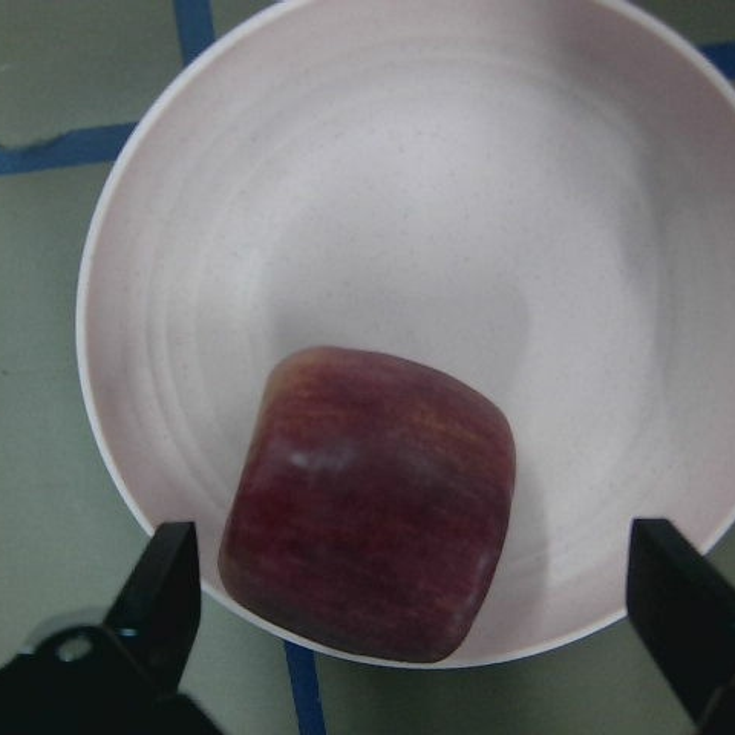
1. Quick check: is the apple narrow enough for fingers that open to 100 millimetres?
yes
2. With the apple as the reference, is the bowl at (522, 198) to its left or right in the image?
right
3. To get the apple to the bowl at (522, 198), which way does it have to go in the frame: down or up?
up
